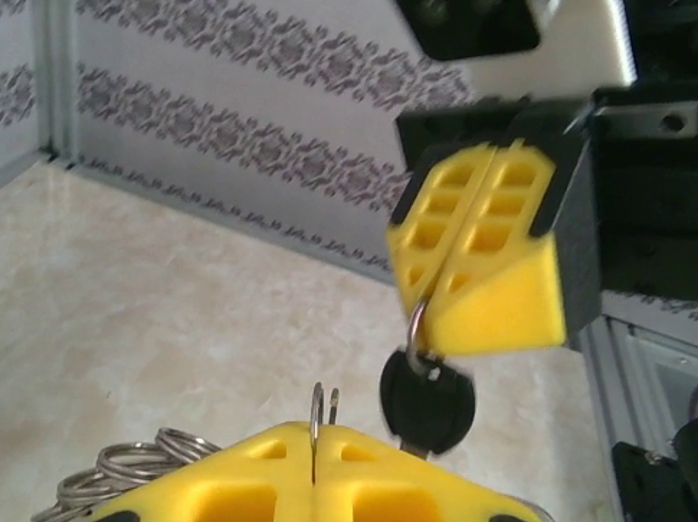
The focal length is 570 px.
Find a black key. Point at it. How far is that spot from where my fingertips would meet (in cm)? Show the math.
Where the fingertips would meet: pixel (314, 454), depth ~ 9.4 cm
Black key: pixel (429, 409), depth ~ 15.9 cm
Forward = object depth - fingertip depth = 15.9 - 9.4 = 6.5 cm
Right of the fingertips ~ 3.3 cm
Down from the fingertips ~ 1.1 cm
Distance = sqrt(forward**2 + right**2 + down**2) = sqrt(6.5**2 + 3.3**2 + 1.1**2) = 7.4 cm
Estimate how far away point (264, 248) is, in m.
0.68
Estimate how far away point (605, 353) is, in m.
0.66
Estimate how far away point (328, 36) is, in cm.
63.1
